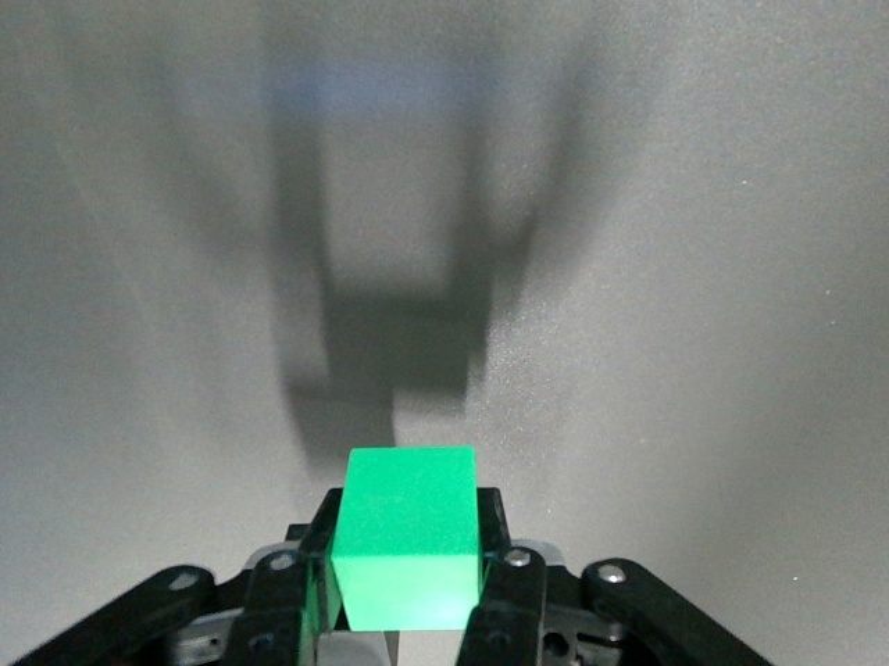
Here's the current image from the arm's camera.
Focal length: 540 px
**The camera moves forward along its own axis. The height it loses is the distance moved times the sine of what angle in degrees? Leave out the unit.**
57

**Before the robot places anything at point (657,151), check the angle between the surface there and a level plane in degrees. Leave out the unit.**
0

